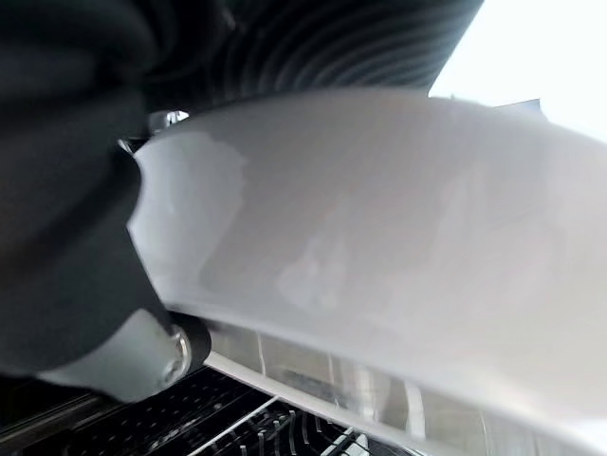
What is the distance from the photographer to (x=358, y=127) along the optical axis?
2.92 inches

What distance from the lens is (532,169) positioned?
0.071 metres

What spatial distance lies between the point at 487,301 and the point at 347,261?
3.8 centimetres

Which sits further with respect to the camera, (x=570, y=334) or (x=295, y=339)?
(x=295, y=339)

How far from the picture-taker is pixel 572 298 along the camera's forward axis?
0.076 meters

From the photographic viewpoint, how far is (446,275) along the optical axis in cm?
8.0

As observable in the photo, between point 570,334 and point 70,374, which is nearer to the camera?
point 570,334

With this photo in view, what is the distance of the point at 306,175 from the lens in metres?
0.080

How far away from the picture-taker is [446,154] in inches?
2.82

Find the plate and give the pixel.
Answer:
(379, 238)

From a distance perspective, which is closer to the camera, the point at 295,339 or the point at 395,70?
the point at 395,70

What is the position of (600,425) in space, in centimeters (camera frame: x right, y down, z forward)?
(6.9, 4.0, 6.4)

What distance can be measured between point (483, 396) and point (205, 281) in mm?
74

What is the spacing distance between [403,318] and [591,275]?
0.159 ft

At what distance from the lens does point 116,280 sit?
0.071m

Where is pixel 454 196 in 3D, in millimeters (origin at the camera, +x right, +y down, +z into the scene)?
(41, -12, 74)

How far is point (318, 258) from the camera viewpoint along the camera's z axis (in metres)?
0.088

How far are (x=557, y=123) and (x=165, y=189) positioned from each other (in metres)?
0.089
